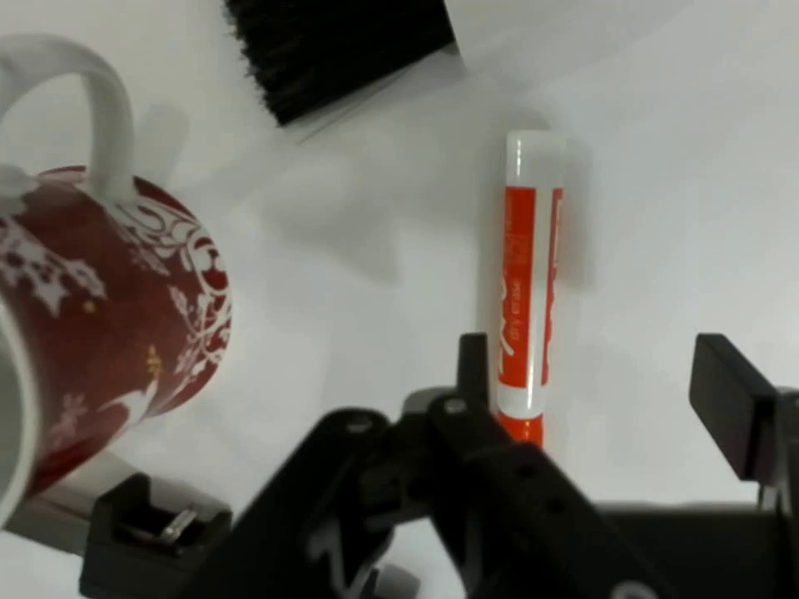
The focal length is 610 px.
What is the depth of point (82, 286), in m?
0.145
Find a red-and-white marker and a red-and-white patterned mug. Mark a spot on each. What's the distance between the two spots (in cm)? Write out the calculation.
Red-and-white marker: at (530, 274), depth ≈ 19.2 cm
Red-and-white patterned mug: at (131, 309), depth ≈ 16.1 cm
Difference across the image ≈ 10.8 cm
Depth difference = 19.2 − 16.1 = 3.1 cm
Total distance = √(difference across the image² + depth difference²) = √(10.8² + 3.1²) = 11.2 cm
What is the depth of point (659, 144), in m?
0.196
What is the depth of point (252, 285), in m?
0.212
